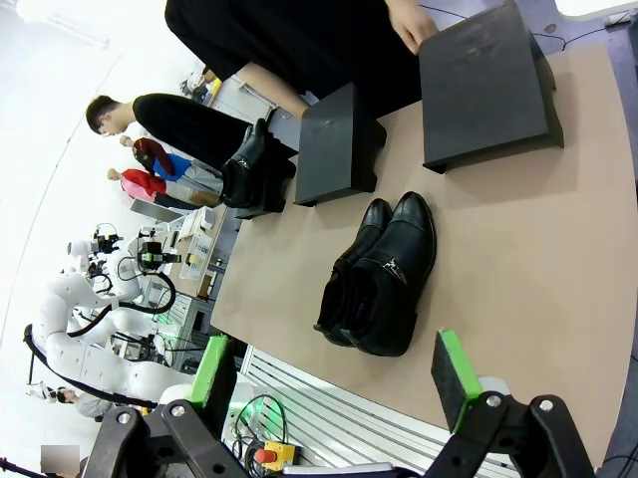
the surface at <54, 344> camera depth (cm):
75.1
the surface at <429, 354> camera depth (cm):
48.2
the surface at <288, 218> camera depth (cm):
100.3
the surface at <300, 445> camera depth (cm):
81.1
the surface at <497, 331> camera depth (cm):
40.9
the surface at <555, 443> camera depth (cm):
7.7
